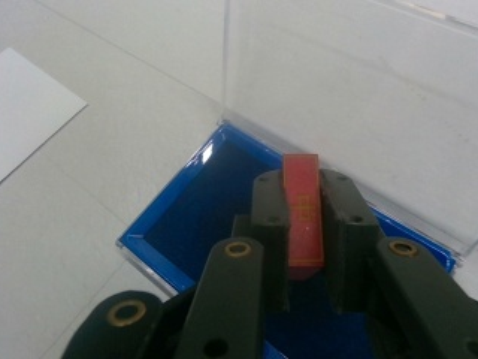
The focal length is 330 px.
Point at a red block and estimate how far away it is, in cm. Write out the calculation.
Pixel: (300, 168)
Endpoints: (300, 154), (306, 278)
Apparent span = √((306 − 300)² + (278 − 154)²) = 124 px
True span ≈ 3.9 cm
Depth = focal length × true span / apparent span = 330 × 3.9 / 124 = 10.4 cm
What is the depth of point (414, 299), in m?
0.056
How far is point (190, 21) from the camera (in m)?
0.247
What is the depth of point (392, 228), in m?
0.145
